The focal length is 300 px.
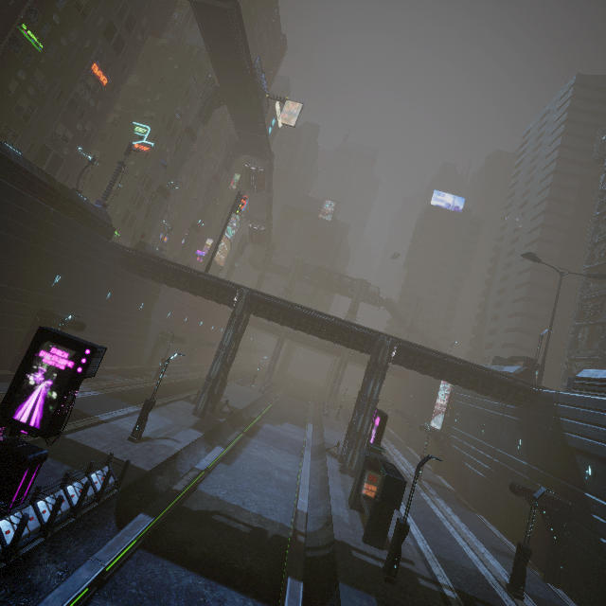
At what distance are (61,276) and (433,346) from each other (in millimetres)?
72199

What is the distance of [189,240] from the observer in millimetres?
48750

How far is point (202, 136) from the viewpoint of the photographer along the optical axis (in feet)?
180

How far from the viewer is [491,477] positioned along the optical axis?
27344 millimetres

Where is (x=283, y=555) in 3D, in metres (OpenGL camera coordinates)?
(-0.93, -12.06, -14.48)

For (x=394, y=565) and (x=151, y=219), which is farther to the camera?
(x=151, y=219)

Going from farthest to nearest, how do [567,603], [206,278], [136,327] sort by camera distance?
1. [136,327]
2. [206,278]
3. [567,603]

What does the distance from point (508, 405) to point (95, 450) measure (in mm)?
32673

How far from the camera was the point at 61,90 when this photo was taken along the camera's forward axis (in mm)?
29500

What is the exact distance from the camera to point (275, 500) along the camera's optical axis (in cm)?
1930

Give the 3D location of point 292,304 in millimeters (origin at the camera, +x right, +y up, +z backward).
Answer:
(-1004, -131, -27938)

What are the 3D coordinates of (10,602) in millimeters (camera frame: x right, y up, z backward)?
(-7931, -8137, -8227)

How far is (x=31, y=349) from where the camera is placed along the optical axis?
1031 cm

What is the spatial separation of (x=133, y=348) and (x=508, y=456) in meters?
40.2

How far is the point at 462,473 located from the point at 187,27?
69.9m

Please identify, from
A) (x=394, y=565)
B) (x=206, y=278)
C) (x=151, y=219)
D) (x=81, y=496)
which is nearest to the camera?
(x=81, y=496)

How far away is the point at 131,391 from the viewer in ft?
89.0

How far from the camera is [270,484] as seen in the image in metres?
21.3

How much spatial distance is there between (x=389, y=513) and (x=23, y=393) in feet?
56.4

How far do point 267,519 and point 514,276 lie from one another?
6549 centimetres

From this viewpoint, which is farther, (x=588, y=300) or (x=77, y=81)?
(x=588, y=300)

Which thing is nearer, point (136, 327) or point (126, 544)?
point (126, 544)

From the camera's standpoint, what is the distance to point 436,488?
30.7m
